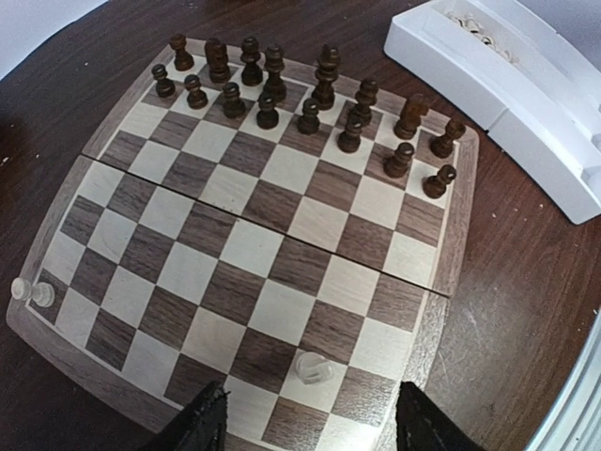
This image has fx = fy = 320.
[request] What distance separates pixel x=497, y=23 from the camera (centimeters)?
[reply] Approximately 28.4 cm
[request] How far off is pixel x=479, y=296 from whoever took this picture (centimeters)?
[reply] Approximately 21.0 cm
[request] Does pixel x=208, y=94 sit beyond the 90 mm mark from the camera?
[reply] Yes
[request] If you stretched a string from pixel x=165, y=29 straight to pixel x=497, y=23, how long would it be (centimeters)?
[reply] Approximately 39.6 cm
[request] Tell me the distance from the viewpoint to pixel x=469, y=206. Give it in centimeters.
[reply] Approximately 20.4 cm
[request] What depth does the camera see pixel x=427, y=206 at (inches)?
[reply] Approximately 7.9 in
